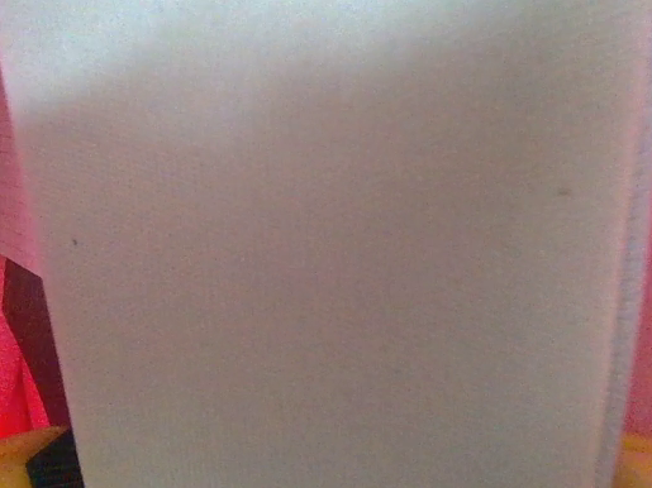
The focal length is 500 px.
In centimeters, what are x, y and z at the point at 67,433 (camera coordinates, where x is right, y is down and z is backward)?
(-4.5, 3.3, -8.3)

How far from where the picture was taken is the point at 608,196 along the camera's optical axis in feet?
0.175

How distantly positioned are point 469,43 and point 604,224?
0.93 inches

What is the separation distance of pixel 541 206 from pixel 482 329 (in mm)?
15

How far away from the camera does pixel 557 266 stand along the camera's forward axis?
55mm

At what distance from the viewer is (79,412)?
0.249ft

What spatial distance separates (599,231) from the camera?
0.054 metres

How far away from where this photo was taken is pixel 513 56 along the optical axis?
5.4 cm

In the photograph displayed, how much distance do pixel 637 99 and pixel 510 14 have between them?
0.015 meters

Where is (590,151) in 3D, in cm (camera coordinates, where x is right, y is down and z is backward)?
(2.7, -1.0, -5.3)

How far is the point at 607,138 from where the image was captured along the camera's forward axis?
0.053 meters

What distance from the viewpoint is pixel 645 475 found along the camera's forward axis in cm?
6.8

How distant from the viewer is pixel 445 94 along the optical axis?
2.16 inches

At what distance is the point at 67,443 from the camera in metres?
0.083

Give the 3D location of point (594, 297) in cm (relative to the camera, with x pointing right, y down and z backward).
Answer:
(2.9, 0.6, -5.5)

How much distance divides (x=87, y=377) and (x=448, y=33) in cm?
6.9

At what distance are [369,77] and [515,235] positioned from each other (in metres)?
0.024
